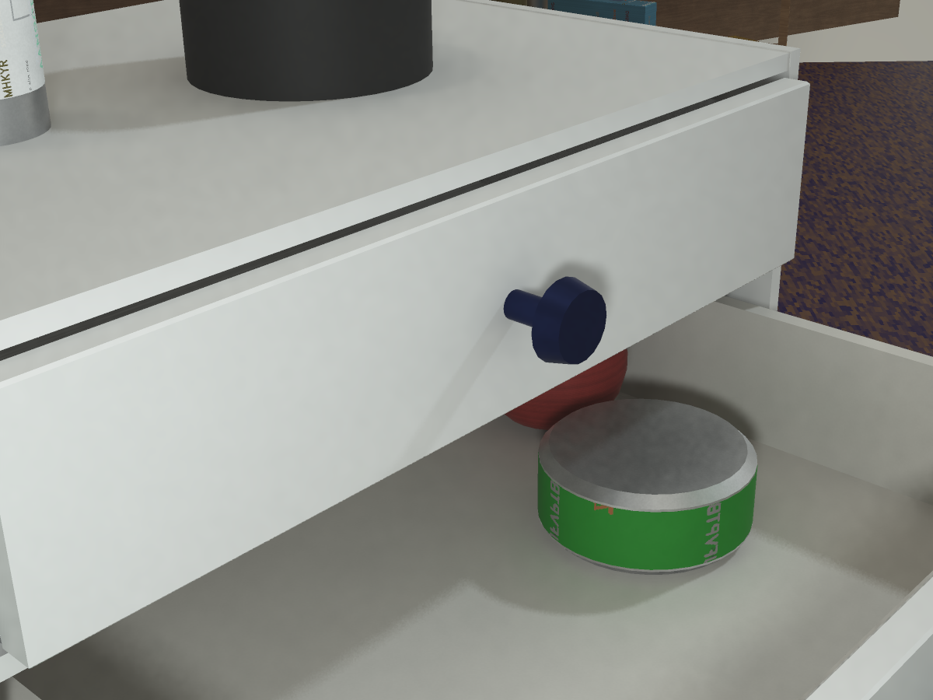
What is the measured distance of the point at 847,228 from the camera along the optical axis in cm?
353.1

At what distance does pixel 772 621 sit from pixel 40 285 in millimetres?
285

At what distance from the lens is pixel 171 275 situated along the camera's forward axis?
344 mm

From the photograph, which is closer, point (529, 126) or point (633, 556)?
point (529, 126)

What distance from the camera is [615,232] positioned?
46.6 centimetres

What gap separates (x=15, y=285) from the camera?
330mm

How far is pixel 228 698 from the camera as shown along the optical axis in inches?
17.67

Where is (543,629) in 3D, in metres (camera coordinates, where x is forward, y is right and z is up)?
(0.480, 0.027, -0.099)

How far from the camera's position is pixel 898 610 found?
364 millimetres

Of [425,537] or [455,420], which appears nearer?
[455,420]

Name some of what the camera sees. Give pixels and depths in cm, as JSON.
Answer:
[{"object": "can", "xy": [646, 486], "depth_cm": 50.0}]

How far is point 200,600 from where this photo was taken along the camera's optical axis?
500mm

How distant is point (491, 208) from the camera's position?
0.413 m

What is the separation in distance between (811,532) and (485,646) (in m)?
0.147

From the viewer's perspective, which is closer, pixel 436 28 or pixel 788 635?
pixel 788 635

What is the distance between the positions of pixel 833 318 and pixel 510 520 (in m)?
2.590

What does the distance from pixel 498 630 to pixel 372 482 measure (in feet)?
0.338

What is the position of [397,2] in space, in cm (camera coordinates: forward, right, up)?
(48.8, -2.5, 12.5)
